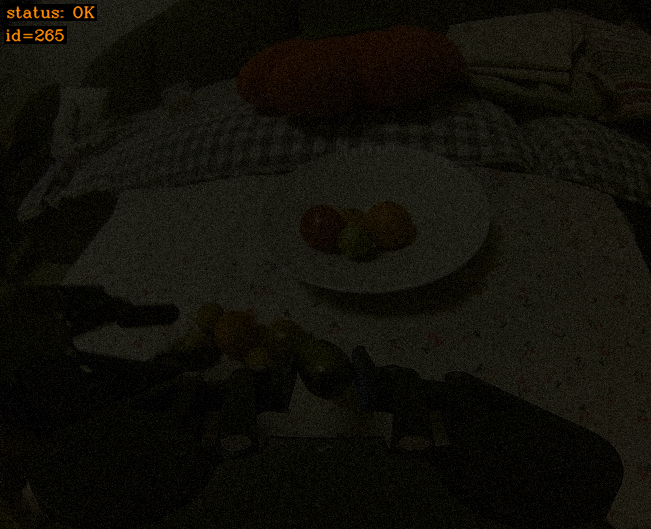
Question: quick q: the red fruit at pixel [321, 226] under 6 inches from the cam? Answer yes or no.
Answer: no

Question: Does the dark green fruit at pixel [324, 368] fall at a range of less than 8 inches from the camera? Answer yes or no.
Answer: yes

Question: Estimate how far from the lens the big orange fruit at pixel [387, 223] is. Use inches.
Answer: I'd estimate 9.8 inches.

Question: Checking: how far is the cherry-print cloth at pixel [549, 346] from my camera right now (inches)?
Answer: Looks like 7.3 inches.

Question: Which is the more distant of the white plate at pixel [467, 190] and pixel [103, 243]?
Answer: Pixel [103, 243], by depth.

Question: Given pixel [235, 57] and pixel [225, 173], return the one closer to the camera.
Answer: Pixel [225, 173] is nearer.

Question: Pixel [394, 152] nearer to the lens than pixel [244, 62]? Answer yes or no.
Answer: yes

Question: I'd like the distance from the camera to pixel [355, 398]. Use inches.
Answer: About 7.7 inches.

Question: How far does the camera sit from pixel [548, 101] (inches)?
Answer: The depth is 13.1 inches.

